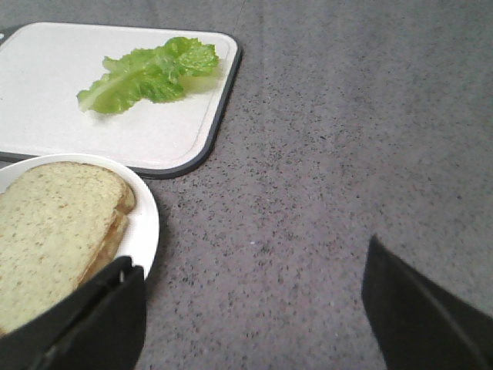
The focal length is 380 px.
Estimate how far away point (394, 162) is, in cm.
34.5
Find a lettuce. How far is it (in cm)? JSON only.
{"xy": [146, 73], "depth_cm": 40.8}
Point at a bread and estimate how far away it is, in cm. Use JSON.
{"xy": [64, 220], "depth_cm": 26.6}
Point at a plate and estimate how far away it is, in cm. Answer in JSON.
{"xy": [139, 242], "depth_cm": 28.0}
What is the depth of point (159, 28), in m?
0.503
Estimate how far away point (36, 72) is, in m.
0.443
